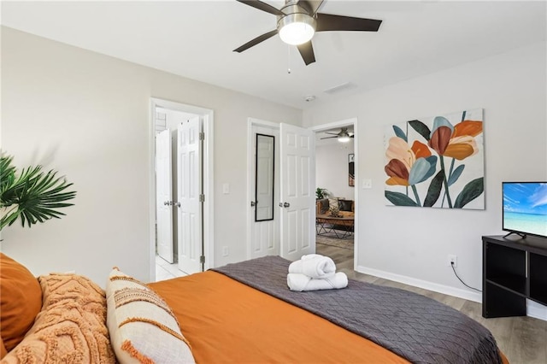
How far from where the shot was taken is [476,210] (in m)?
2.86

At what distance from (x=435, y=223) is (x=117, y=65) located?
3844mm

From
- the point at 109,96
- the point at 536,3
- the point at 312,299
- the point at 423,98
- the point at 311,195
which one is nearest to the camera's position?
the point at 312,299

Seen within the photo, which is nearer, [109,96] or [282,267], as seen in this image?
[282,267]

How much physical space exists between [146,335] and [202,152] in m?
2.96

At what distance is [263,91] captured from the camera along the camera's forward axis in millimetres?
3738

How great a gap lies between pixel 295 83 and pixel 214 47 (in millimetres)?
1234

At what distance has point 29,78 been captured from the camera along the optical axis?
230cm

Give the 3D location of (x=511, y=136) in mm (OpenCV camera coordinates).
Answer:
(2322, -446, 2662)

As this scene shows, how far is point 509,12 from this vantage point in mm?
2064

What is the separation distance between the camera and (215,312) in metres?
1.31

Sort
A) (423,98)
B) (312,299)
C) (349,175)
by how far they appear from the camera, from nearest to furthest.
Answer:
(312,299), (423,98), (349,175)

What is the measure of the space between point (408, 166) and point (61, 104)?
3.70m

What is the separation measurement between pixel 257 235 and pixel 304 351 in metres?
3.07

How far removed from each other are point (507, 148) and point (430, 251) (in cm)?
134

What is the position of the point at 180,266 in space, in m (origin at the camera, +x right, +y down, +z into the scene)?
(-1.35, 1.22, 3.96)

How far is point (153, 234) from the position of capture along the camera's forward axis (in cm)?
297

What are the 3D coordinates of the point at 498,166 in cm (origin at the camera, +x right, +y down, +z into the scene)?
(225, -16, 273)

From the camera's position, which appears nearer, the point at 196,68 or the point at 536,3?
the point at 536,3

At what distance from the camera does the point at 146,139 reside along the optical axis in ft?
9.61

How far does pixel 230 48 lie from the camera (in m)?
2.60

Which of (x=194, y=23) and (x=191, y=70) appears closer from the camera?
(x=194, y=23)

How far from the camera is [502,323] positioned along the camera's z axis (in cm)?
241
